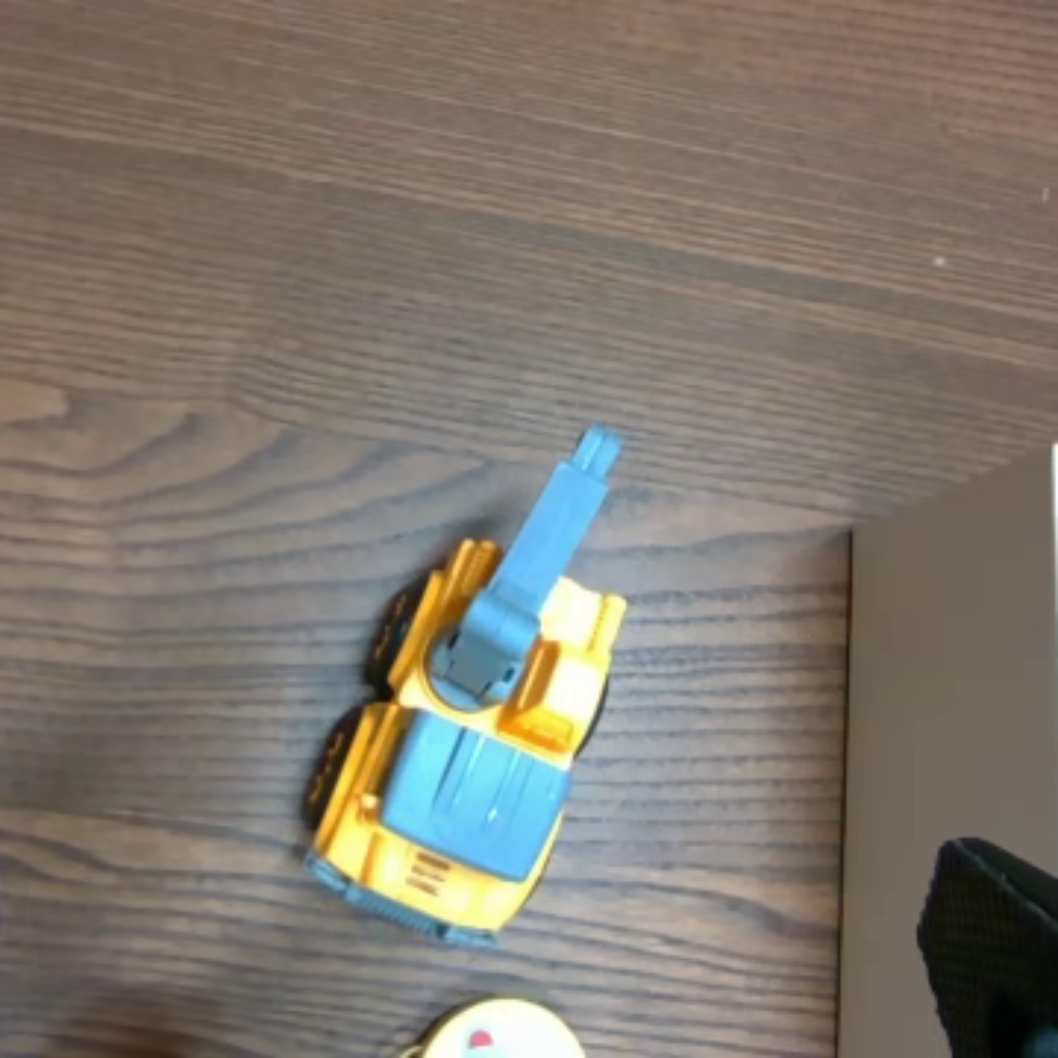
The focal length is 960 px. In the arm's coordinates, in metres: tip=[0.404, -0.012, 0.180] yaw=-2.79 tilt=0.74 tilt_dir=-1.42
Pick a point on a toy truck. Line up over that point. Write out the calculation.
Toy truck: pixel (445, 768)
Spot straight below the gripper: (351, 824)
Offset right in the image ≈ 0.019 m
Offset up in the image ≈ 0.013 m
Image right, in the arm's axes = (cos(yaw), sin(yaw)) = (cos(-2.79), sin(-2.79)) = (-0.939, -0.344)
Image up, in the arm's axes = (-sin(yaw), cos(yaw)) = (0.344, -0.939)
Move = offset right × image right + offset up × image up = 0.019 × (-0.939, -0.344) + 0.013 × (0.344, -0.939) = (-0.013, -0.019) m
Target = tip + move = (0.404, -0.012) + (-0.013, -0.019) = (0.391, -0.031) m
Distance to move = √((-0.013)² + (-0.019)²) = 0.023 m
Lined up before the move (within 0.02 m)? 0.023 ≥ 0.02, so no
